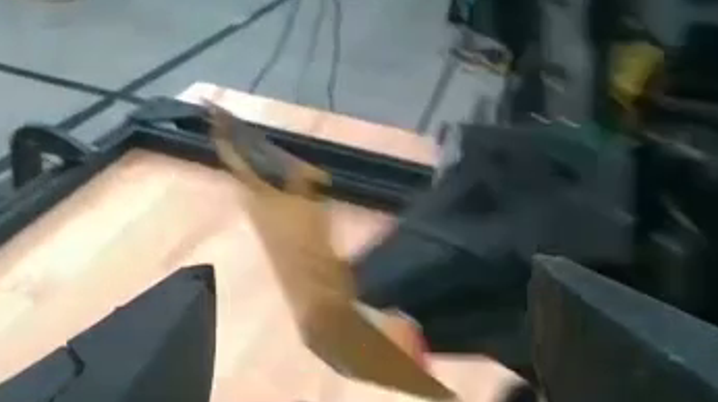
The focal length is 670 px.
From where the picture was taken, the sachet at (304,274) is about 4.9 inches away.
From where the picture was taken, the spot at pixel (221,81) is about 114.4 inches away.
From where the picture was taken, the spot at pixel (362,79) is about 120.8 inches away.
From where the picture was taken, the spot at pixel (117,384) is about 2.6 inches away.
From where the picture was taken, the spot at pixel (115,210) is about 20.9 inches away.
From where the picture was taken, the spot at pixel (135,73) is about 112.5 inches away.
A string stretched from the sachet at (304,274) to the spot at pixel (445,237) would measure 2.3 inches.
The spot at pixel (341,270) is at a depth of 5.0 inches.
